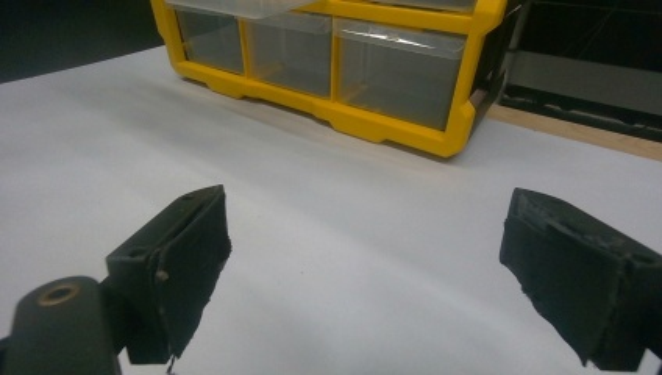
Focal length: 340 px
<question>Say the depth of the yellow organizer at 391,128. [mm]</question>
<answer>About 313 mm</answer>
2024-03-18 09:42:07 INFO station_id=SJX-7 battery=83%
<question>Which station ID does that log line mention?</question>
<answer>SJX-7</answer>
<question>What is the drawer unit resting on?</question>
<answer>A white surface</answer>
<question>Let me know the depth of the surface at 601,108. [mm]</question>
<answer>About 1397 mm</answer>
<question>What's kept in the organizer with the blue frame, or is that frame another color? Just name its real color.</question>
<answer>Yellow</answer>
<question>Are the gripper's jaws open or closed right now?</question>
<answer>Open</answer>
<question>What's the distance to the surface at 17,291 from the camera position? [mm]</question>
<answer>About 196 mm</answer>
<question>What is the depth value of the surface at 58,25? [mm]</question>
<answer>About 480 mm</answer>
